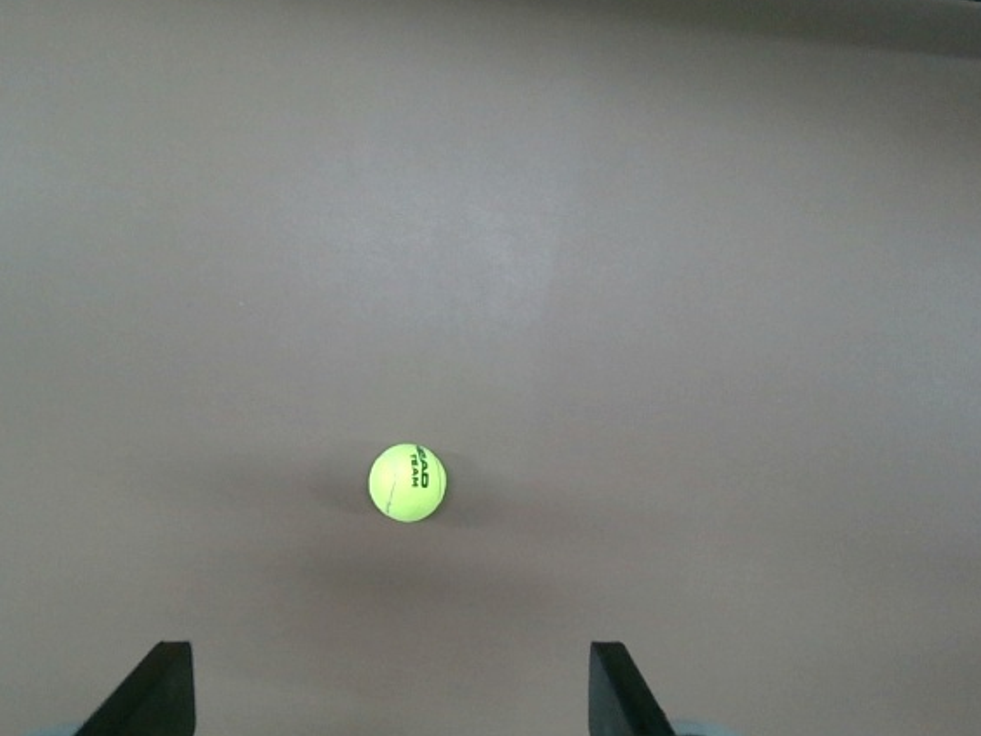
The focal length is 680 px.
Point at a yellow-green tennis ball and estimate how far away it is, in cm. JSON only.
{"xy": [405, 476], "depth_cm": 55.4}
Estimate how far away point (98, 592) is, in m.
0.624
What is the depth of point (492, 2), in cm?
57.2
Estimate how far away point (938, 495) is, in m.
0.606
